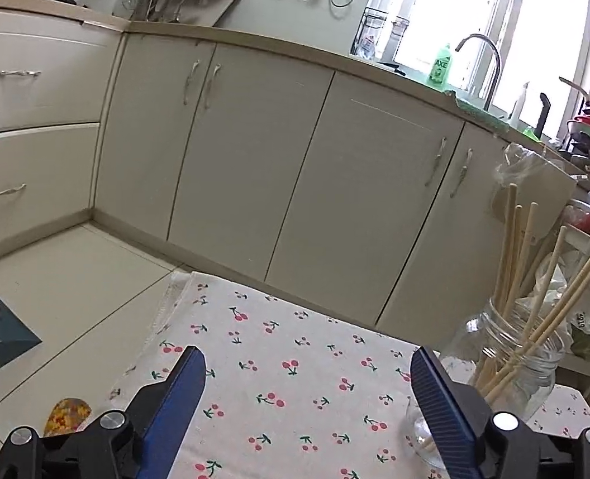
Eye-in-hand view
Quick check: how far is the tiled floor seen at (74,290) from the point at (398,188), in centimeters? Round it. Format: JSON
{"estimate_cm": 97}

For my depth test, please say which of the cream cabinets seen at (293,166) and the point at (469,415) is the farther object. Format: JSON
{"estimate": "cream cabinets seen at (293,166)"}

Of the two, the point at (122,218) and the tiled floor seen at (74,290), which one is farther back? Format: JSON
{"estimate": "point at (122,218)"}

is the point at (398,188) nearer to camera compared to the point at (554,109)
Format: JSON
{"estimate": true}

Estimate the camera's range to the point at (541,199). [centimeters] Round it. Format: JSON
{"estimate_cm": 68}

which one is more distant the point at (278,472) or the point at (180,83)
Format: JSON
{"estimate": "point at (180,83)"}

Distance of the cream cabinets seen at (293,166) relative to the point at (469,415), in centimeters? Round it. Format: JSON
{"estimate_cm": 92}

